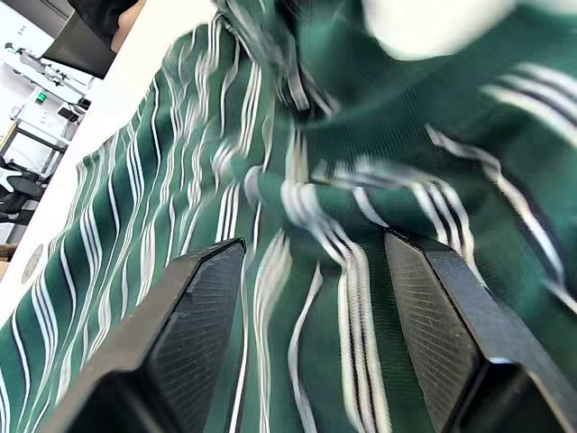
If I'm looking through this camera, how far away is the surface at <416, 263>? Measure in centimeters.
7.3 centimeters

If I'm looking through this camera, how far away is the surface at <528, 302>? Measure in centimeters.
7.0 centimeters

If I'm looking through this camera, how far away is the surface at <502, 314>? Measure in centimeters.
5.6 centimeters

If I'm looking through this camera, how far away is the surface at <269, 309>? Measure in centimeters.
11.2 centimeters

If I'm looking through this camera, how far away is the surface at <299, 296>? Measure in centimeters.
10.8 centimeters

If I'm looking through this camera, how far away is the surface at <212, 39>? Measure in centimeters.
23.8 centimeters

